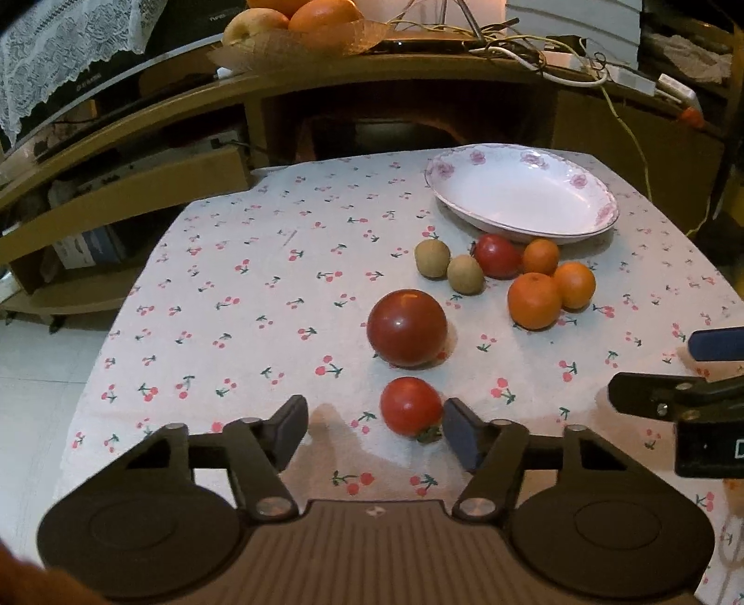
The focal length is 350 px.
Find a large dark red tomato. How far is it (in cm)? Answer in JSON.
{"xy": [407, 324], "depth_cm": 17.1}
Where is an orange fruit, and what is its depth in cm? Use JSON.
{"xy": [533, 299], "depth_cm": 18.9}
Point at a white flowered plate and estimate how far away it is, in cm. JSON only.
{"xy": [523, 194], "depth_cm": 30.2}
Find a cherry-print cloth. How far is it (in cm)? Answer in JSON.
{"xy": [249, 305], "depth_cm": 23.5}
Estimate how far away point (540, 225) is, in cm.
26.8
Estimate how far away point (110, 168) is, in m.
0.374
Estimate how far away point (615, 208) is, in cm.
23.4
